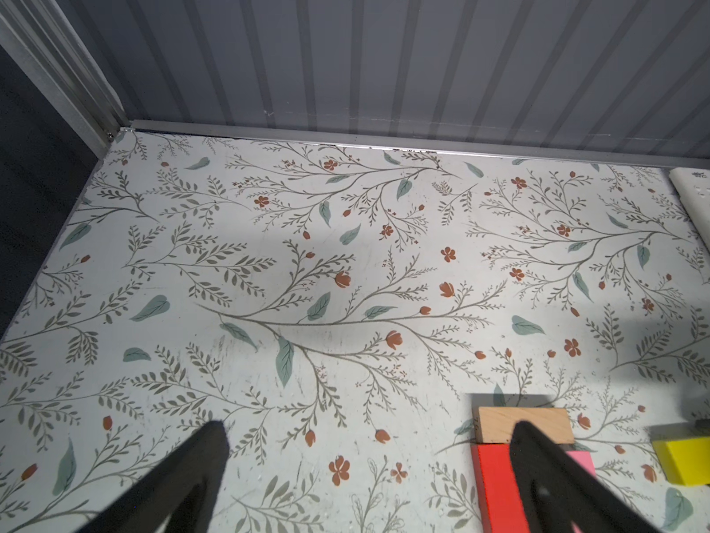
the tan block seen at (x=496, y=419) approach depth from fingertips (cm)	10
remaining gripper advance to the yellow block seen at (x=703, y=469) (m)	0.08
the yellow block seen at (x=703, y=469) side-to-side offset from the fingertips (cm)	26 to the right
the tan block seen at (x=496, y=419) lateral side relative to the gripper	right
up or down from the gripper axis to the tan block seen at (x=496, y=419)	down
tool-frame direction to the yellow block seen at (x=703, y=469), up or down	down
